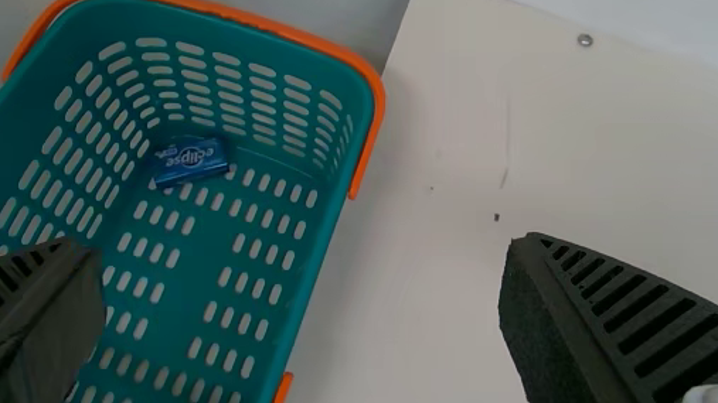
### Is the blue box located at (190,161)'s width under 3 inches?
yes

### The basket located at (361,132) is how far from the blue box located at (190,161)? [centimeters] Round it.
approximately 25 centimeters

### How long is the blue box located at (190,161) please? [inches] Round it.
approximately 3 inches

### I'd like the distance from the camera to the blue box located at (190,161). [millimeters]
approximately 581 millimeters

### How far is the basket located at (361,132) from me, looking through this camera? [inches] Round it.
approximately 16 inches

